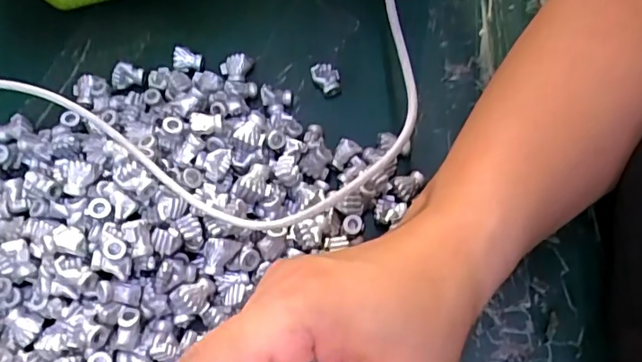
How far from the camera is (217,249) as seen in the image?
0.252 metres

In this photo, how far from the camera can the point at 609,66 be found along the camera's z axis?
236mm

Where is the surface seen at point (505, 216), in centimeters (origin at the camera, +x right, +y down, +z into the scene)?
(7.1, 1.3, 20.8)

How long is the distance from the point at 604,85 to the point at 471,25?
10.9 cm

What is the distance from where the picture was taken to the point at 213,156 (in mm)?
267

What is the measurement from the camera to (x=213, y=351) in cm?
17.2

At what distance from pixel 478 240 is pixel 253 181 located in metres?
0.111

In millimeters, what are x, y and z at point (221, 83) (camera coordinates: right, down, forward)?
(-56, -55, 305)

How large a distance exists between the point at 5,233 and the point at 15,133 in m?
0.059

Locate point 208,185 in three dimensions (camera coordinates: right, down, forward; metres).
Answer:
(-0.054, 0.002, 0.263)

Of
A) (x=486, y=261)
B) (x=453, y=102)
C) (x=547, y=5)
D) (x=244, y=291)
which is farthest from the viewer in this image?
(x=453, y=102)

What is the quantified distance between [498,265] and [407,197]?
78mm

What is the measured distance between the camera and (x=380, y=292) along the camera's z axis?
18.1 cm

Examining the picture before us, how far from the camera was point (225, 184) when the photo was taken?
273 mm

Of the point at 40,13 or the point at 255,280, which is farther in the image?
the point at 40,13

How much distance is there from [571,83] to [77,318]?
0.796ft

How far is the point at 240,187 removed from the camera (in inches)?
10.32

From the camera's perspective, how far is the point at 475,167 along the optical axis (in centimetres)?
22.4

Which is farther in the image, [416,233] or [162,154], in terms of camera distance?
[162,154]

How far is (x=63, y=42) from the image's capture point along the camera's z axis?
325mm

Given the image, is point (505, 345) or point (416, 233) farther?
point (505, 345)

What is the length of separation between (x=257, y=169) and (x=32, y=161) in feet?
0.402

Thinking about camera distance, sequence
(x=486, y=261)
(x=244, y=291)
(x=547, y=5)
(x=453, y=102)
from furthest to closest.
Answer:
(x=453, y=102), (x=547, y=5), (x=244, y=291), (x=486, y=261)
